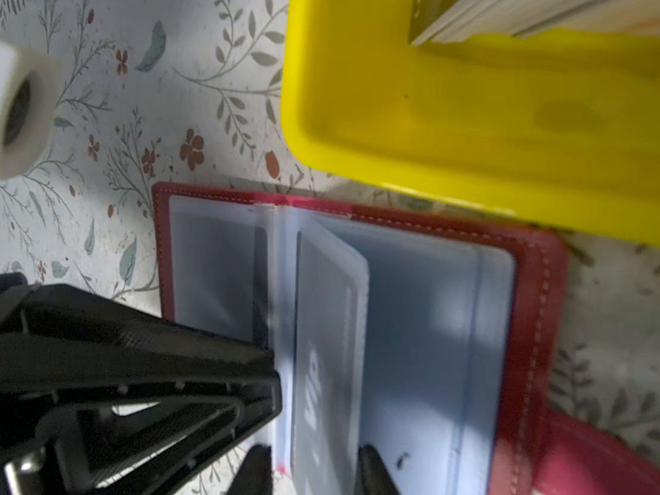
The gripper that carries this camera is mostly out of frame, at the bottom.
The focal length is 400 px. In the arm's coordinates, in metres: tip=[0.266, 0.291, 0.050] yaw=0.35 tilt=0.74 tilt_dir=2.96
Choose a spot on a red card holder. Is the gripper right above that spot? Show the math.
Red card holder: at (529, 323)
Where the gripper would land: (384, 412)
Gap right in the picture ≈ 0.036 m
Gap up in the picture ≈ 0.033 m
Picture right, in the arm's axes = (cos(yaw), sin(yaw)) = (cos(0.35), sin(0.35)) = (0.939, 0.343)
Picture up, in the arm's axes = (-sin(yaw), cos(yaw)) = (-0.343, 0.939)
Move = gap right * picture right + gap up * picture up = 0.036 * (0.939, 0.343) + 0.033 * (-0.343, 0.939) = (0.022, 0.043) m
Target = tip + move = (0.266, 0.291) + (0.022, 0.043) = (0.288, 0.334) m
Length of the move = sqrt(0.022^2 + 0.043^2) = 0.048 m
Lined up (within 0.02 m)? 0.048 >= 0.02, so no
